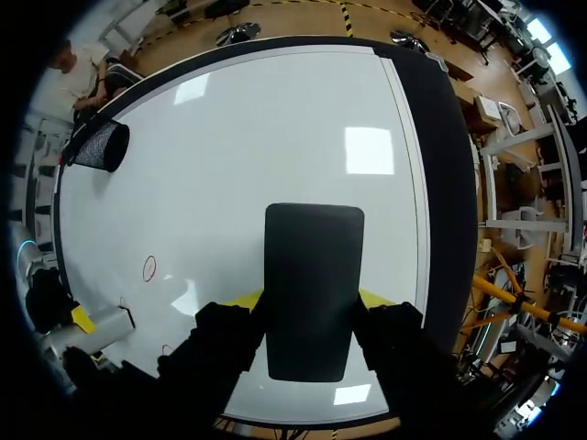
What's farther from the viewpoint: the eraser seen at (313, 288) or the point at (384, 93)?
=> the point at (384, 93)
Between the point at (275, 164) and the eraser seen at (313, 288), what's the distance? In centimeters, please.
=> about 13 cm
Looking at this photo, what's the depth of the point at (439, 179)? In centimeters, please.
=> about 18 cm
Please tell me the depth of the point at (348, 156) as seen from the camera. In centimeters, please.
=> about 18 cm
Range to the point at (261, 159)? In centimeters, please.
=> about 18 cm
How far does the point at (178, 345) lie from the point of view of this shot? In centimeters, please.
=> about 19 cm
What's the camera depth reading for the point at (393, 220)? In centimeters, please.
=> about 18 cm
